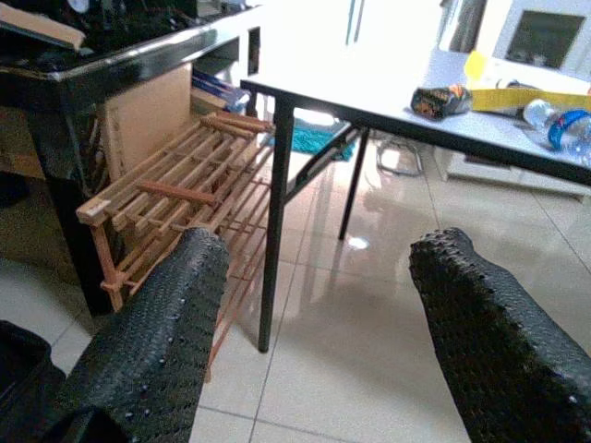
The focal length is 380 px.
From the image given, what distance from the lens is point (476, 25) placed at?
65.58 inches

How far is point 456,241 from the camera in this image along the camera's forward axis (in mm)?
92

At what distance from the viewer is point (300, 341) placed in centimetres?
101.2

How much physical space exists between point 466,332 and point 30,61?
712mm

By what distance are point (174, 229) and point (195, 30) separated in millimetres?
580

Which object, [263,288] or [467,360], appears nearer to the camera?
[467,360]

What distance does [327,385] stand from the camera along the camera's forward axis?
3.000 feet

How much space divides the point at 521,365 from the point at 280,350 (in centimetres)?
98.4

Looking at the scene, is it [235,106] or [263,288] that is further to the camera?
[235,106]

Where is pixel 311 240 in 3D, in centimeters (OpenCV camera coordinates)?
(5.1, 8.7, 136.4)

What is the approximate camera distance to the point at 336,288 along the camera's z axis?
1181 mm

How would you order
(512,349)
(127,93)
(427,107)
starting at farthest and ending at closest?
(127,93)
(427,107)
(512,349)

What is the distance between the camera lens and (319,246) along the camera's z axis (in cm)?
133.8

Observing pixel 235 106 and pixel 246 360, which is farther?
pixel 235 106

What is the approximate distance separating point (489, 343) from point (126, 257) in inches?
32.76

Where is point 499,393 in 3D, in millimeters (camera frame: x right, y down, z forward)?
(35, 31, 64)

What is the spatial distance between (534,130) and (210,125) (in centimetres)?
73.9

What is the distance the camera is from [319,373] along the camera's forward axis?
940 mm

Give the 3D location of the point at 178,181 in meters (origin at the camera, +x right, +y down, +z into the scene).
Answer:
(-0.260, -0.077, 0.818)

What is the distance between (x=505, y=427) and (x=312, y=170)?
741mm

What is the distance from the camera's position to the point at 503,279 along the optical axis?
0.244 feet

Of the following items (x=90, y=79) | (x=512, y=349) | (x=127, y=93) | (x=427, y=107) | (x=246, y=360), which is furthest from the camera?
(x=246, y=360)

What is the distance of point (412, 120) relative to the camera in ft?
1.617
